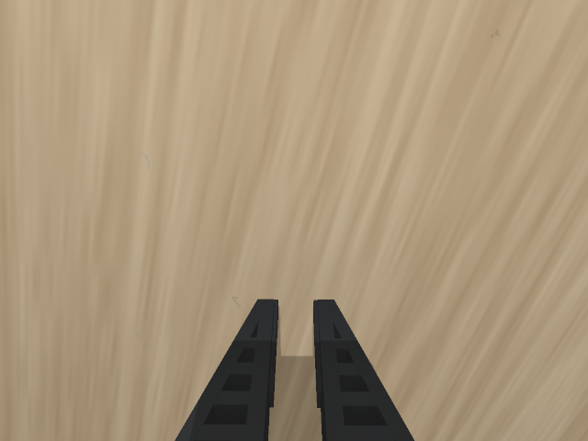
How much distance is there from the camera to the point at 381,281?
0.13 metres

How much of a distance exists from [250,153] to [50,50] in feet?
0.15

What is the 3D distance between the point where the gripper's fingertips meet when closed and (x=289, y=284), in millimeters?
7

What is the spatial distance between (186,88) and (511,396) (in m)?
0.12

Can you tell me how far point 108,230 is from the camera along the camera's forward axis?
12.0 centimetres

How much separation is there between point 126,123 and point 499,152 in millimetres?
82

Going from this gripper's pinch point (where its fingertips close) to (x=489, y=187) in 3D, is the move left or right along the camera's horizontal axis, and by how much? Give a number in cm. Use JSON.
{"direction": "right", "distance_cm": 4.4}

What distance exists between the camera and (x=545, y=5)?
96 millimetres

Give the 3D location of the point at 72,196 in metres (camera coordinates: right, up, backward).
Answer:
(-0.052, 0.006, -0.116)

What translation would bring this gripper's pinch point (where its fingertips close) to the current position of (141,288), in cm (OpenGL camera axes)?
(-4.0, 0.4, -0.5)

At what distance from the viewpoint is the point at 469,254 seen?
123mm

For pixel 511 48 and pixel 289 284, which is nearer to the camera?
pixel 511 48

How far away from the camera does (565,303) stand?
130mm

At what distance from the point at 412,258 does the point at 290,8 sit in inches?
2.54

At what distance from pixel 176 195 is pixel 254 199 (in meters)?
0.02

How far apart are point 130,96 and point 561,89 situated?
90 millimetres

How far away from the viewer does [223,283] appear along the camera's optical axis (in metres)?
0.13

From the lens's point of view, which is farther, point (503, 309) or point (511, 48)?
point (503, 309)

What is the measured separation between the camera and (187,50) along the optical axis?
0.330 ft

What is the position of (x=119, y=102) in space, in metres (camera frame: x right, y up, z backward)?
(-0.037, 0.025, -0.106)

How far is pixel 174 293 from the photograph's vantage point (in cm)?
12.9

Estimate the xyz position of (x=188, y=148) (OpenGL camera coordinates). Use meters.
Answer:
(-0.023, 0.016, -0.110)

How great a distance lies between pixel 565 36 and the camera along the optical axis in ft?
0.32
